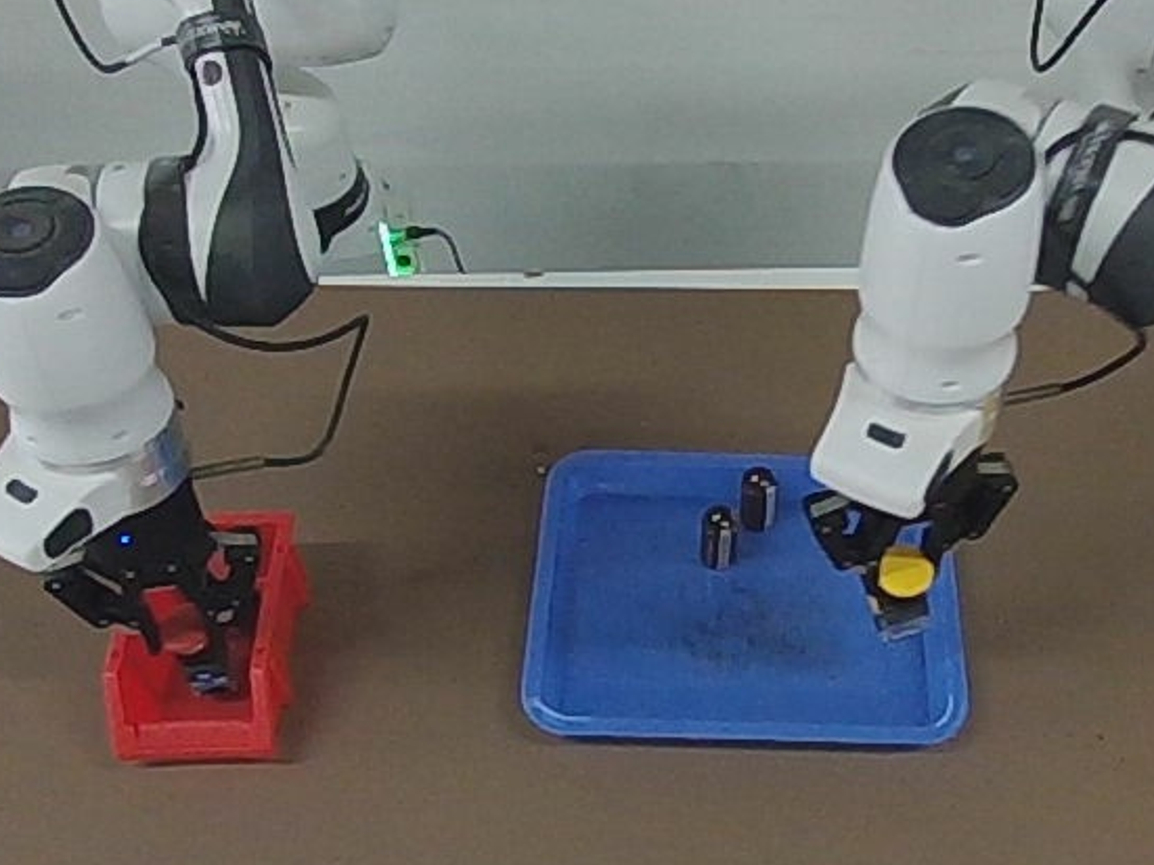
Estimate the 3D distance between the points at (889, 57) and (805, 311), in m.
0.715
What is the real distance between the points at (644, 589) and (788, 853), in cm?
24.7
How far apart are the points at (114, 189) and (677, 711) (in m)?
0.516
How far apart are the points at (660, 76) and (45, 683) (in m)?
1.174
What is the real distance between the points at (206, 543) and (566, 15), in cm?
110.6
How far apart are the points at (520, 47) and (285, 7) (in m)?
0.697
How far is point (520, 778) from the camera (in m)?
0.944
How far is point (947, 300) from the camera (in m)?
0.621
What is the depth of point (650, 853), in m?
0.916
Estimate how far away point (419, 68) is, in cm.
175.2
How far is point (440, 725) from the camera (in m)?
0.967
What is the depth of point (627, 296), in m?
1.241
